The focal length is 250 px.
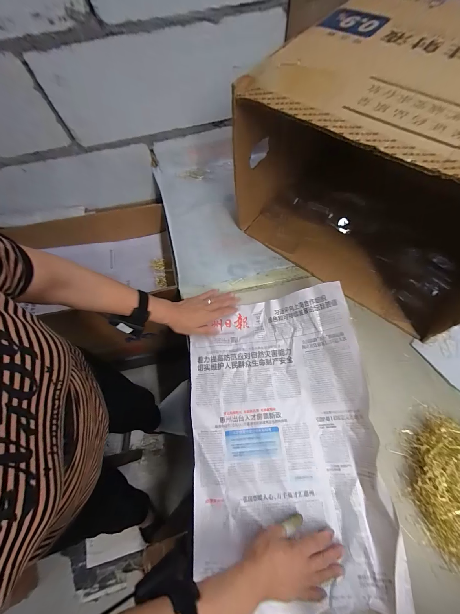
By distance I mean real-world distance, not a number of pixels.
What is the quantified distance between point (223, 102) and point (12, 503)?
0.877 m

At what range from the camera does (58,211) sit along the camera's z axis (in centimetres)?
82.9

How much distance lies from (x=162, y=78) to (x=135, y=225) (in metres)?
0.379

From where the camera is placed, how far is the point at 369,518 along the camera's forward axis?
0.403m

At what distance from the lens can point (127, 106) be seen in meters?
0.649

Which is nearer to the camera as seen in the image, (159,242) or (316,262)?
(316,262)

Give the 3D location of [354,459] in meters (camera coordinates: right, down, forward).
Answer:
(0.229, 0.279, 0.444)

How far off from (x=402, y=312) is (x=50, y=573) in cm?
156.5

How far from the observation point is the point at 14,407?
0.227 m

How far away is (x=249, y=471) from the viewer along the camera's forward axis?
0.453 meters

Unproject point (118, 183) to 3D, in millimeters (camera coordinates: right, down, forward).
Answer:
(-353, -392, 799)

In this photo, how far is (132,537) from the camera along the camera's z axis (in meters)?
1.032

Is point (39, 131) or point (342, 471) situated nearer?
point (342, 471)

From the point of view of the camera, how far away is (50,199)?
79.9cm

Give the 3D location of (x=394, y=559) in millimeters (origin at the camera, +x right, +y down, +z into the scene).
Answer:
(253, 388, 367)

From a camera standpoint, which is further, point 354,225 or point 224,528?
point 354,225

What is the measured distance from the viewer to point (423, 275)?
0.610 meters

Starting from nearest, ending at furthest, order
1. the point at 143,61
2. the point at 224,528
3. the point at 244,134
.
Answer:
the point at 224,528
the point at 244,134
the point at 143,61

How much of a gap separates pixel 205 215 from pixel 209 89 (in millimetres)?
303

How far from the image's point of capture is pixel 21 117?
63.6 cm

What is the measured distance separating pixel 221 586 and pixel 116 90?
3.198 feet

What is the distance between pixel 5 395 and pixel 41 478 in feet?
0.287

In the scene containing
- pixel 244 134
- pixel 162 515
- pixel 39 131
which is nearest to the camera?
pixel 244 134
